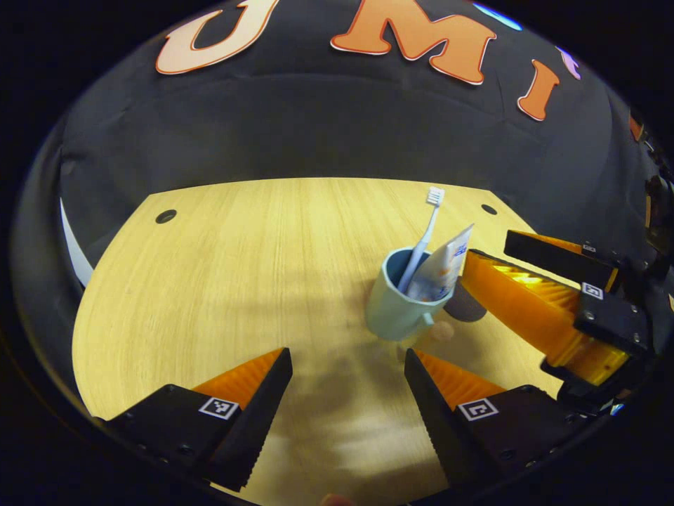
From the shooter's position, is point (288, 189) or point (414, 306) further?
point (288, 189)

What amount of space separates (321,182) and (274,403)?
519 mm

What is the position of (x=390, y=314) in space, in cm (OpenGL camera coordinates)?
(5.4, -7.1, -21.5)

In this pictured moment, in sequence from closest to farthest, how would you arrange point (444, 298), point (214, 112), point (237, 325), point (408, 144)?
1. point (444, 298)
2. point (237, 325)
3. point (214, 112)
4. point (408, 144)

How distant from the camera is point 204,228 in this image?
14.76 inches

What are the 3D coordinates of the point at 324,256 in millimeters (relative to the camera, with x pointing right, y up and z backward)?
(-21, -6, -356)

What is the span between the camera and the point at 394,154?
49.7cm

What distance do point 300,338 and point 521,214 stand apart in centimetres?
87.6

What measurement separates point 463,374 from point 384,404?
151 millimetres

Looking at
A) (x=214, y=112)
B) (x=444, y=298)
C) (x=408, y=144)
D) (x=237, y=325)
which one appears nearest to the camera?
(x=444, y=298)

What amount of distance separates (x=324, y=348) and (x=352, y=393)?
0.233ft

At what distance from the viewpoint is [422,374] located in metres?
0.107

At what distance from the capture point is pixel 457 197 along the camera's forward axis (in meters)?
0.548

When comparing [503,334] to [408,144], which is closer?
[503,334]

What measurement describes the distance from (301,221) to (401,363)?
0.320 metres

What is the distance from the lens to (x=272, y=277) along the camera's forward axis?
0.315m

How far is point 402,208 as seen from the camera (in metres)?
0.475

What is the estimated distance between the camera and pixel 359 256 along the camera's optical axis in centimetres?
36.3

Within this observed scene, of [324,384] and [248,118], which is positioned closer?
[324,384]

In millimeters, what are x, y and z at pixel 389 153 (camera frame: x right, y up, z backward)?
(125, 278, -492)

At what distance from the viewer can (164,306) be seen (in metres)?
0.250

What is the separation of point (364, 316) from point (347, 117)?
1.462 ft

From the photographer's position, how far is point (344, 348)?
0.809 ft
